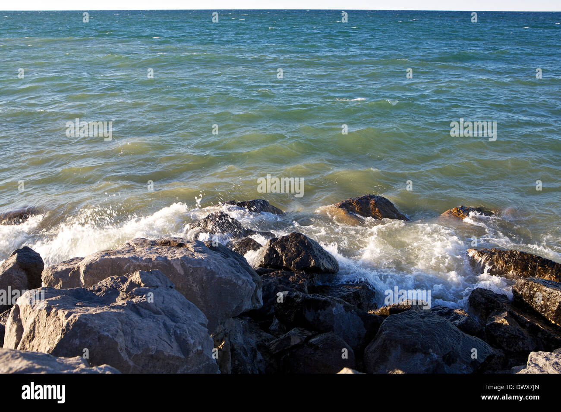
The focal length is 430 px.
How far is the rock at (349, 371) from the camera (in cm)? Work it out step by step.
Opposite edges: (337, 372), (362, 372)
True span ≈ 20.3 cm
Span in the image = 362 - 337 = 25 px
Depth = focal length * true span / span in the image = 430 * 20.3 / 25 = 349.2 cm
